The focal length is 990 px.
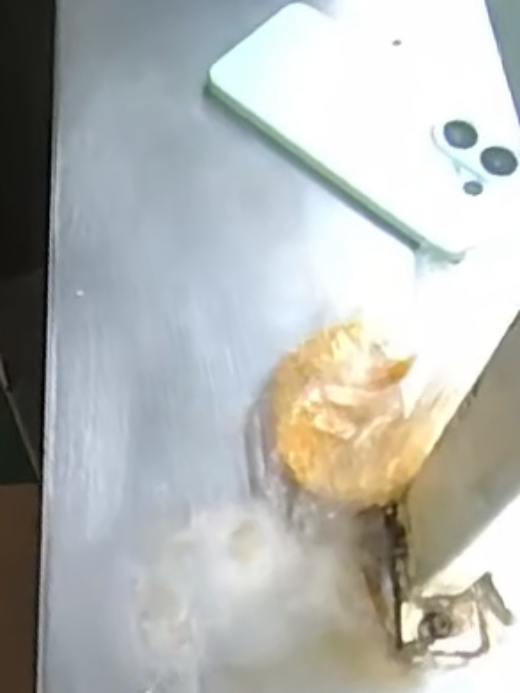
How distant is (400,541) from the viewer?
0.404 m

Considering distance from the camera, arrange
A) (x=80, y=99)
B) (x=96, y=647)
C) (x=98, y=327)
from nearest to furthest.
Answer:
1. (x=96, y=647)
2. (x=98, y=327)
3. (x=80, y=99)

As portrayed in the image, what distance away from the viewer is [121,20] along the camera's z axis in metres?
0.536

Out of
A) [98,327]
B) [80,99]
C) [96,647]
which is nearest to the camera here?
[96,647]

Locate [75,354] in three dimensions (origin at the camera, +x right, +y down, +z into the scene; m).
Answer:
(-0.082, 0.003, 0.436)

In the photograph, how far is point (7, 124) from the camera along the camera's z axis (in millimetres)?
1299

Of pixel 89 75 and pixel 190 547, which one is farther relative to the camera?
pixel 89 75

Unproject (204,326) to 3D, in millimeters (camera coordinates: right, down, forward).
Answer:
(-25, -9, 446)

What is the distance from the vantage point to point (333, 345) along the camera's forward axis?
408mm

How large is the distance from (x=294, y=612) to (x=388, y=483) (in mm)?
62

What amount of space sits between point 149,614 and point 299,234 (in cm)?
18.7

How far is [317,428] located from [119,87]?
219 mm

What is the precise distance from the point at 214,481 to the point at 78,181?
16.8cm

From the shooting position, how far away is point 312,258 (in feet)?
1.515

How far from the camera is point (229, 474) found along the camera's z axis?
16.22 inches

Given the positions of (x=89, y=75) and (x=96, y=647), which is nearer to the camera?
(x=96, y=647)

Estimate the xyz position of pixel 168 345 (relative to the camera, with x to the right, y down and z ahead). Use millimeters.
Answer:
(-41, -1, 440)

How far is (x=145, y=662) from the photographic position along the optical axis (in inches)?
15.04

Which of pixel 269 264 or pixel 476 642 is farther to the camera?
pixel 269 264

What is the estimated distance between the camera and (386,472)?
1.271 feet

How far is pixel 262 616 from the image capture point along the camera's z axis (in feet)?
1.286

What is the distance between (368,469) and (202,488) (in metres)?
0.070

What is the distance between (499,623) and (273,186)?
22.0 centimetres
